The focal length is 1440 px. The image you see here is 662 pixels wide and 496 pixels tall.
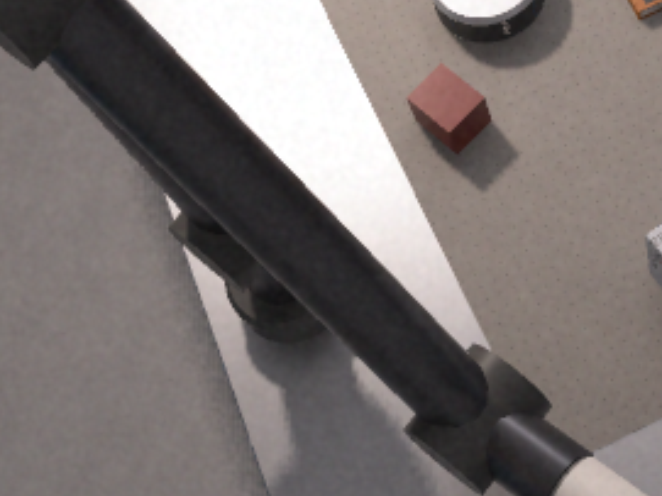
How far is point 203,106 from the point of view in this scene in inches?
28.44

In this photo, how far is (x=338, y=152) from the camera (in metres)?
1.057

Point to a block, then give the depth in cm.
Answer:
(450,108), 100.6 cm

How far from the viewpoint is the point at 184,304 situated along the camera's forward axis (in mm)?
1814

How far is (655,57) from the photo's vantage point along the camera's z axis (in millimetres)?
1024
